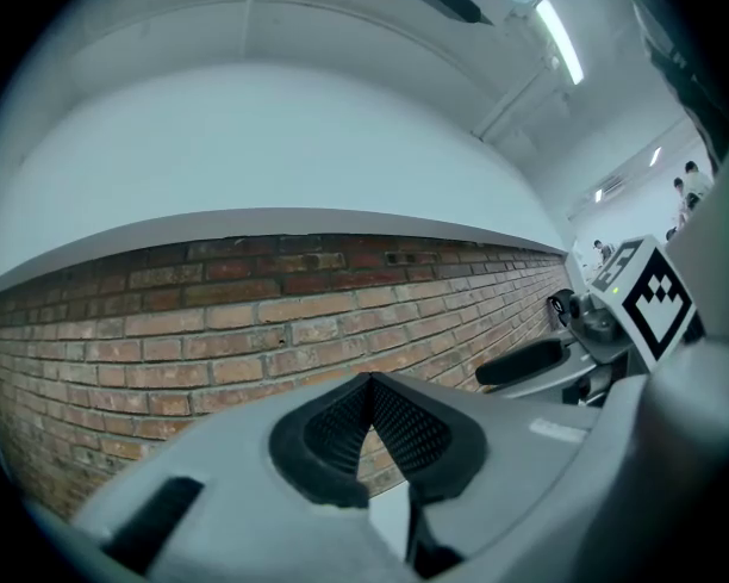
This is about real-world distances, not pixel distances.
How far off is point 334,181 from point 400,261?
0.306 m

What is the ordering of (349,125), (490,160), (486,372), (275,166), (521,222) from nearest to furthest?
(486,372)
(275,166)
(349,125)
(521,222)
(490,160)

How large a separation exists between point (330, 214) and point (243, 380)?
403 millimetres

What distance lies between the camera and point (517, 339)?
69.8 centimetres

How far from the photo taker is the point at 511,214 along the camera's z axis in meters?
0.840

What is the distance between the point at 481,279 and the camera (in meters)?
0.707

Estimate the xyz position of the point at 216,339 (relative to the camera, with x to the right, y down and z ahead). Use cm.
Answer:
(-31.7, 10.4, 31.6)

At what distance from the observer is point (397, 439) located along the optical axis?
0.076m

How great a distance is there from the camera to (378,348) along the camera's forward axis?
44.4cm

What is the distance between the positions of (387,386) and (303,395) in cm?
4.5

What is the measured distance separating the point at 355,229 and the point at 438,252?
0.362m

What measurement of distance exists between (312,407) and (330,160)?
1.712ft

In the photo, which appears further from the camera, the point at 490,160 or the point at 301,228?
the point at 490,160

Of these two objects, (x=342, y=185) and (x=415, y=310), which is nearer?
(x=342, y=185)

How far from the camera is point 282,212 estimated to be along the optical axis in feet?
1.074

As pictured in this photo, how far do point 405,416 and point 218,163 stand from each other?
1.746 feet

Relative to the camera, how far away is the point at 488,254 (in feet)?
2.635

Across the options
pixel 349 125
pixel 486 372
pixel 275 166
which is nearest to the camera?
pixel 486 372

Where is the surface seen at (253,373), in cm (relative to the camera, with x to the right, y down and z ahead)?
(-23.3, 17.4, 32.5)

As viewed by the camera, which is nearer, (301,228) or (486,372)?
(486,372)

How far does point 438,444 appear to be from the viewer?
5.3 centimetres

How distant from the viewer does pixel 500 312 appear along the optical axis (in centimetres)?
69.7

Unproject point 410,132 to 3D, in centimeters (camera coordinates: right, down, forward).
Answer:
(21.7, -74.8, 66.8)
